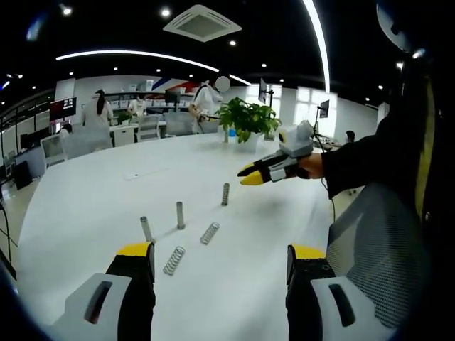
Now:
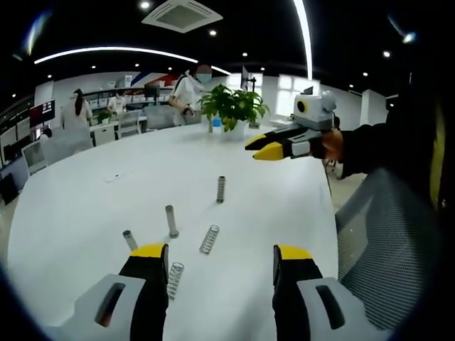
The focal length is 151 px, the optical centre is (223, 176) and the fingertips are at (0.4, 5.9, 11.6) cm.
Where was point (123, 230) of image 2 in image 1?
[140, 216]
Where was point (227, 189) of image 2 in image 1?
[231, 194]
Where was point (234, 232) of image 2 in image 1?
[234, 230]
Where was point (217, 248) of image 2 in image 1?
[216, 241]
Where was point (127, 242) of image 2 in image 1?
[142, 226]
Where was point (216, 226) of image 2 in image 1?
[217, 223]
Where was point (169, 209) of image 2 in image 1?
[179, 204]
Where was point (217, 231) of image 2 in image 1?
[218, 227]
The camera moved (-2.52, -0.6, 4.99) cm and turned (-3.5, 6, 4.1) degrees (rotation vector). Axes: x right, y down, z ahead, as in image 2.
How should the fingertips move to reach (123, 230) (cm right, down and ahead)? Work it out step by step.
Match in image 1: (140, 216)
Lens distortion: too large to triangulate
Depth ≈ 21.1 cm
Right of the camera ≈ -17.8 cm
Down from the camera ≈ 9.5 cm
From the fingertips = (right, down, depth) − fingertips = (-17.8, 9.5, 21.1) − (0.4, 5.9, 11.6) = (-18.2, 3.6, 9.5) cm
Between the fingers? no
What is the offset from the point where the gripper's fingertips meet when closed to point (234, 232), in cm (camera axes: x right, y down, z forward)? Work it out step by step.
Match in image 1: (234, 230)
Lens distortion: small
Without the rotation = (234, 230) rotated by (3.5, -6, -4.1) degrees = (222, 219)
Parallax in y = 219 − 232 = -13 px
Pixels from centre = 219 − 176 = 43 px
Depth = (focal length × move down − pixels from centre × move ahead) / parallax = (151 × (-0.6) − 43 × 4.99) / (-13) = (-90.6 − 214.57) / (-13) = -305.17 / (-13) = 23.5 cm
Right of the camera ≈ 1.8 cm
Down from the camera ≈ 9.2 cm
From the fingertips = (right, down, depth) − fingertips = (1.8, 9.2, 23.5) − (0.4, 5.9, 11.6) = (1.4, 3.3, 11.9) cm
Between the fingers? no
